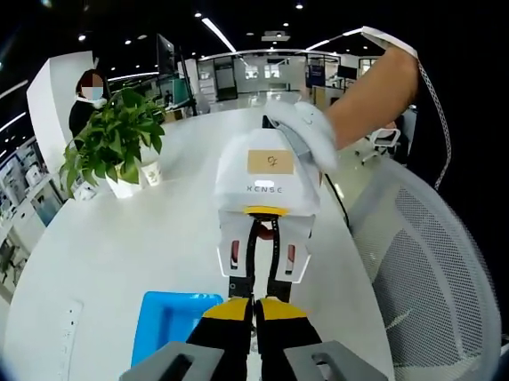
If you cut out the tan square sticker located at x=276, y=162 and the potted plant located at x=103, y=151 and pasted them in a row keeping their left-to-right order, which would be leftmost, the tan square sticker located at x=276, y=162 or the potted plant located at x=103, y=151?
Answer: the potted plant
If a scanner moves across this frame left to right, which of the tan square sticker located at x=276, y=162 or the potted plant located at x=103, y=151 gets scanned earlier?
Answer: the potted plant
